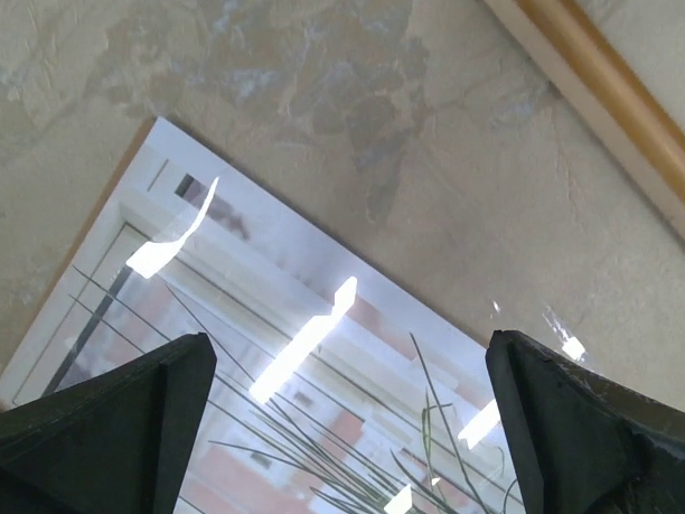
<question>Find the depth of the spot at pixel (540, 291). Report lengths in millimeters. Answer in JSON.</question>
<answer>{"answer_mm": 236}</answer>
<question>Is the spot at pixel (430, 119) nearer the camera than the spot at pixel (106, 489), or is it the reverse? Answer in JSON.</question>
<answer>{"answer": "spot at pixel (106, 489)"}</answer>
<question>In this picture, how far from the camera is the spot at pixel (31, 129)? Report lengths in millimeters. Answer in JSON.</question>
<answer>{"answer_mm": 263}</answer>
<question>which one closer to camera, the spot at pixel (303, 59) or the spot at pixel (38, 478)? Answer in JSON.</question>
<answer>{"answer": "spot at pixel (38, 478)"}</answer>
<question>From the camera, how far is the spot at pixel (167, 428)? Report lengths in millimeters. Answer in JSON.</question>
<answer>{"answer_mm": 118}</answer>
